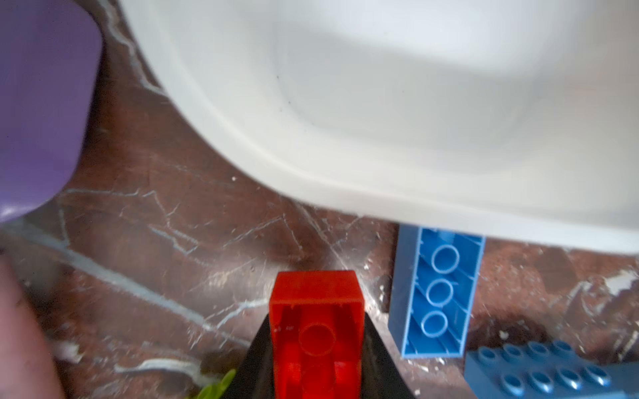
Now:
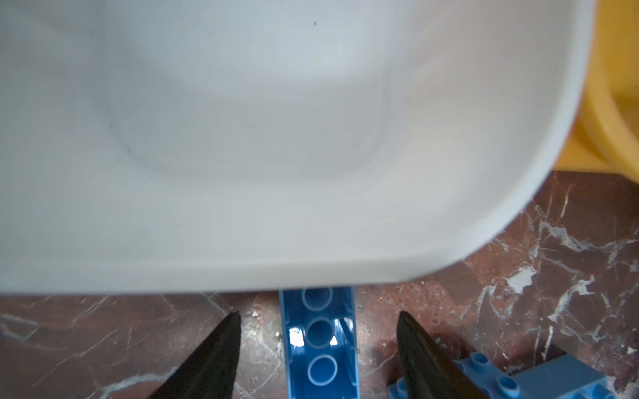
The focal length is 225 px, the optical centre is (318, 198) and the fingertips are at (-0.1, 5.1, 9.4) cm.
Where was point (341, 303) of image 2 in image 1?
[459, 270]
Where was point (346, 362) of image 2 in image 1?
[452, 321]
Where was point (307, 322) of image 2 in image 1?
[430, 281]
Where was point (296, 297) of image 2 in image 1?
[425, 257]
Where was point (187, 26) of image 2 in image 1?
out of view
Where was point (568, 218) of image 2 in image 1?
out of view
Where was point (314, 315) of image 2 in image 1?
[438, 276]
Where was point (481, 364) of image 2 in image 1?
[564, 351]
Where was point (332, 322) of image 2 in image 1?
[452, 285]
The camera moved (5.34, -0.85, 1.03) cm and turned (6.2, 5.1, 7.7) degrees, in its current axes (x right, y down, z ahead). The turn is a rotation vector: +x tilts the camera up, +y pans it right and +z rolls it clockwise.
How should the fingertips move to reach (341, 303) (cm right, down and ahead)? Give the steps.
Same point in image 1: (459, 270)
Lens distortion: small
With the camera's turn undone = (459, 270) rotated by (-6.2, -5.1, -7.7) degrees = (447, 275)
Shift in x = 447 − 341 = 106 px
Pixels from centre = 447 − 318 = 129 px
Depth = (focal length × move right − pixels from centre × move ahead) / shift = (225 × 5.34 − 129 × 1.03) / 106 = (1201.5 − 132.87) / 106 = 1068.63 / 106 = 10.1 cm
Right of the camera ≈ 1.1 cm
Down from the camera ≈ 4.4 cm
From the fingertips = (right, down, depth) − fingertips = (1.1, 4.4, 10.1) − (-0.1, 5.1, 9.4) = (1.2, -0.7, 0.7) cm
Between the fingers? maybe
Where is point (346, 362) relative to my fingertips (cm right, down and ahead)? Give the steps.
Same point in image 1: (452, 321)
Lens distortion: small
With the camera's turn undone = (452, 321) rotated by (-6.2, -5.1, -7.7) degrees = (450, 329)
Shift in x = 450 − 346 = 104 px
Pixels from centre = 450 − 318 = 132 px
Depth = (focal length × move right − pixels from centre × move ahead) / shift = (225 × 5.34 − 132 × 1.03) / 104 = (1201.5 − 135.96) / 104 = 1065.54 / 104 = 10.2 cm
Right of the camera ≈ 1.3 cm
Down from the camera ≈ 7.0 cm
From the fingertips = (right, down, depth) − fingertips = (1.3, 7.0, 10.2) − (-0.1, 5.1, 9.4) = (1.4, 1.9, 0.8) cm
Between the fingers? no
